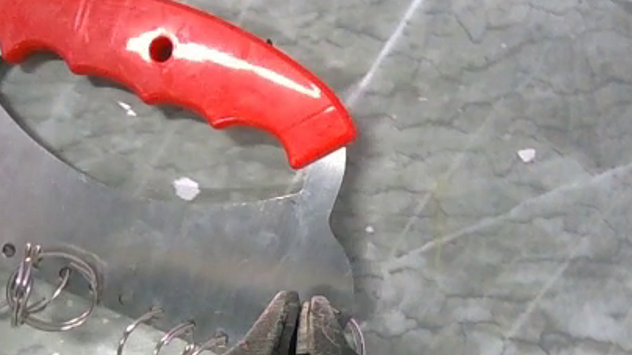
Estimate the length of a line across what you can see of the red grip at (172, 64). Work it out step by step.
Real size ≈ 2.7 cm
Edge pixels: (159, 102), (194, 8)
Apparent size = √((194 - 159)² + (102 - 8)²) = 100 px
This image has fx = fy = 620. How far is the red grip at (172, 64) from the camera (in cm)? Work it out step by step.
Distance = focal length × real size / apparent size = 620 × 2.7 / 100 = 16.7 cm
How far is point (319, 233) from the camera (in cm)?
17.5
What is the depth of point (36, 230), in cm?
18.6
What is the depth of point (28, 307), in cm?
19.0
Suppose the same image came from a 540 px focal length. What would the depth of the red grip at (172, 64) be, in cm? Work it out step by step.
Distance = focal length × real size / apparent size = 540 × 2.7 / 100 = 14.6 cm
